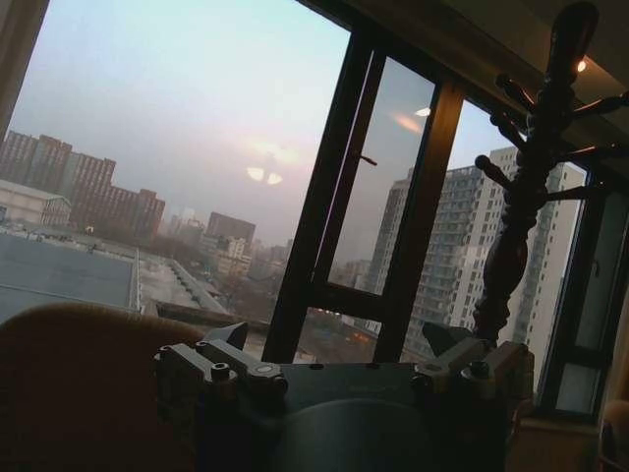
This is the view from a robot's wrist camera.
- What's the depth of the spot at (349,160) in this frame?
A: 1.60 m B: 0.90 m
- A: 1.60 m
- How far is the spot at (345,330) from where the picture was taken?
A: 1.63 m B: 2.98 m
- A: 1.63 m
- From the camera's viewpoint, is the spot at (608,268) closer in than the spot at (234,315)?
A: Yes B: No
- B: No
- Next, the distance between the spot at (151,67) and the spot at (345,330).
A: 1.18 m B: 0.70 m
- A: 1.18 m
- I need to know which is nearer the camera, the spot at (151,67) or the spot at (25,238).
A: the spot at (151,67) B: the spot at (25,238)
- B: the spot at (25,238)
